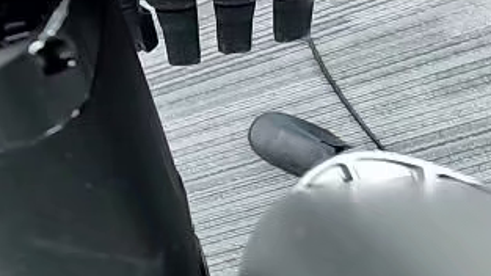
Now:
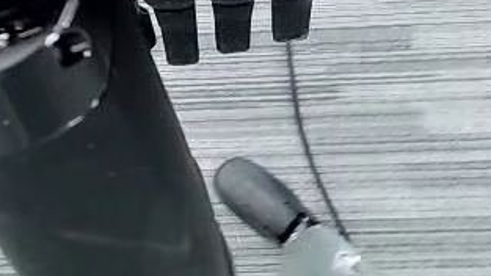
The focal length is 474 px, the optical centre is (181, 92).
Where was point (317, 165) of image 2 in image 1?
[347, 98]
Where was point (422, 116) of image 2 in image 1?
[442, 21]
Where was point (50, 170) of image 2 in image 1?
on the gripper
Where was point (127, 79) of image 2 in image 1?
on the gripper
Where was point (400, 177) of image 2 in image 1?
[433, 88]
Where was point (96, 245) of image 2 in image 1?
on the gripper
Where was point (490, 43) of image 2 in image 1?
out of view
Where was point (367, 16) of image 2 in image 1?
out of view
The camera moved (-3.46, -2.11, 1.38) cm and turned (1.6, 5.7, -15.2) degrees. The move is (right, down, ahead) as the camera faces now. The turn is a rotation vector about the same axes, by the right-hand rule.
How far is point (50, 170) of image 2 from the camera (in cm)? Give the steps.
Same point in image 1: it moves with the camera, so can't triangulate
Depth ≈ 6.2 cm
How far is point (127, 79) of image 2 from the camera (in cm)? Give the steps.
Same point in image 1: it moves with the camera, so can't triangulate
Depth ≈ 6.5 cm
